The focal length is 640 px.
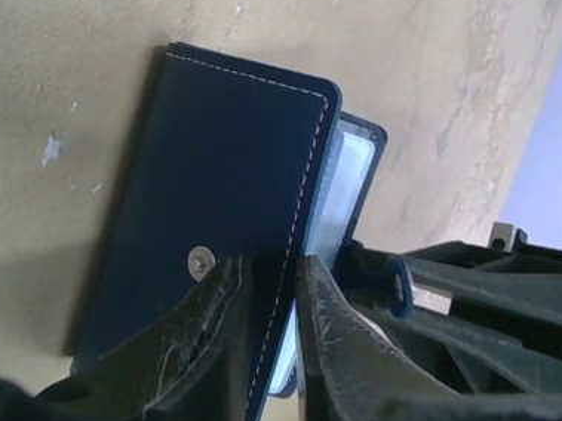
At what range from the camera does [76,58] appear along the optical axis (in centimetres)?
16.0

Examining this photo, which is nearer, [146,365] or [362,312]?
[146,365]

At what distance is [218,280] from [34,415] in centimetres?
8.4

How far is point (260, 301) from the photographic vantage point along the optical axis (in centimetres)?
15.8

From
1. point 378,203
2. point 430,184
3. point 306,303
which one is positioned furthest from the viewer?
point 430,184

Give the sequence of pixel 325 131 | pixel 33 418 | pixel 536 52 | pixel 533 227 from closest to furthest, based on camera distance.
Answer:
pixel 33 418
pixel 325 131
pixel 536 52
pixel 533 227

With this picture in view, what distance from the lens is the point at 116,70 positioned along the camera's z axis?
17.3cm

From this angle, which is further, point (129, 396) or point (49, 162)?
point (49, 162)

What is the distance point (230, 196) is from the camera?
165mm

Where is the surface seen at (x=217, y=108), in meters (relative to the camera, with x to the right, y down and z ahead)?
(-0.017, -0.027, 0.167)

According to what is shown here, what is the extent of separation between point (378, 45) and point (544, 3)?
0.348m

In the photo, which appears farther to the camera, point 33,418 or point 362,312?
point 362,312

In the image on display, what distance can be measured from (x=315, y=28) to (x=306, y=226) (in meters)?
0.123

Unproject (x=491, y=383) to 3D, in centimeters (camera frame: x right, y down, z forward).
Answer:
(7.3, 6.0, 22.4)

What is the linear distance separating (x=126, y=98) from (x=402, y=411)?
6.33 inches

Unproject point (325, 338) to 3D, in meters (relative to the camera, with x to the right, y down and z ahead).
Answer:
(0.007, 0.018, 0.094)

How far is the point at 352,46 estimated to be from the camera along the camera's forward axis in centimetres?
28.1

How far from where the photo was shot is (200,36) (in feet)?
0.643

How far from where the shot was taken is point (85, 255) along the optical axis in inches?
7.58

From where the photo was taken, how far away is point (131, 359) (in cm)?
8.6

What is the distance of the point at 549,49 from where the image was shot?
0.671 metres

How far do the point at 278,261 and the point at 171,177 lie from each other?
0.041 m

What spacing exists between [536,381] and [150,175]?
134mm
